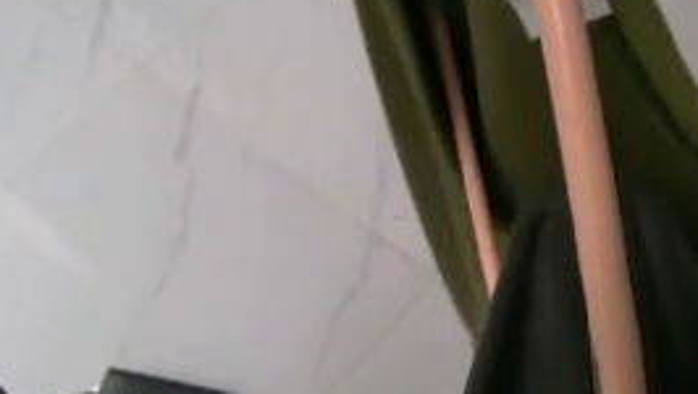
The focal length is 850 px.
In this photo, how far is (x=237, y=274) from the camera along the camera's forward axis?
1.423m

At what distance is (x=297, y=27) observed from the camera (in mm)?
1681

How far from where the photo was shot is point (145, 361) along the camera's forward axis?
138.7cm

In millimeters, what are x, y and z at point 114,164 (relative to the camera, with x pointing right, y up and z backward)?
(-410, 58, -1627)

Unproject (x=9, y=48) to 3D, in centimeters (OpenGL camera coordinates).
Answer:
(-67.6, 30.1, -188.4)

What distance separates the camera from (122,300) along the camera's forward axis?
1.463m

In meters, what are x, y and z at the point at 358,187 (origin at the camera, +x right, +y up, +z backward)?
(0.023, 0.016, -1.440)

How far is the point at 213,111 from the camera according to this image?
162.8cm

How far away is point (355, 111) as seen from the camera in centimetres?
153.2

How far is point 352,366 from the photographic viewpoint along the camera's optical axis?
1.271m

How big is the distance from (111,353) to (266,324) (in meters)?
0.254

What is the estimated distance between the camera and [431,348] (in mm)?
1245

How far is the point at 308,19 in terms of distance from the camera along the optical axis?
1686 millimetres
